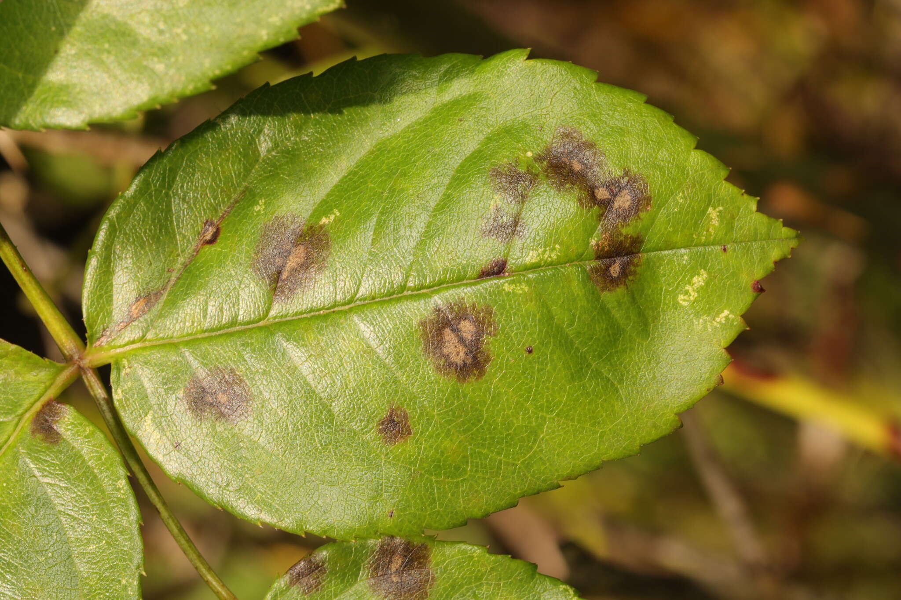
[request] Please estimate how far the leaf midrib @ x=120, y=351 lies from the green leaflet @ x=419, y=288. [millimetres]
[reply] 22mm
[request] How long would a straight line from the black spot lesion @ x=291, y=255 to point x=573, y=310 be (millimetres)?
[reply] 20mm
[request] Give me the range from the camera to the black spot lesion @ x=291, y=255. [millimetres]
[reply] 70mm
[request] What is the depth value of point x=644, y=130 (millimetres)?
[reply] 68mm
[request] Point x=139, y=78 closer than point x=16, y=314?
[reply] yes
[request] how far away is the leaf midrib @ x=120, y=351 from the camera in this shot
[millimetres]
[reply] 71mm
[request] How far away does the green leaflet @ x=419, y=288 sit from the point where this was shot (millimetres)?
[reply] 69mm
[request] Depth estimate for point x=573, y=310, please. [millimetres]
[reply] 68mm
